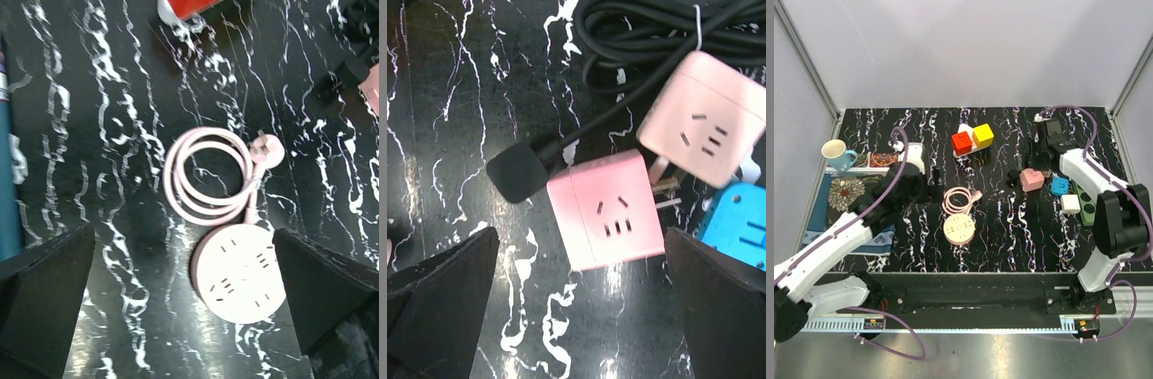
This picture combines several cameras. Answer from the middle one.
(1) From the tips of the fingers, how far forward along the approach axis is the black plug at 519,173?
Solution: ~0.06 metres
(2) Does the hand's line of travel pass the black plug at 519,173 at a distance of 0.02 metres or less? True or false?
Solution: false
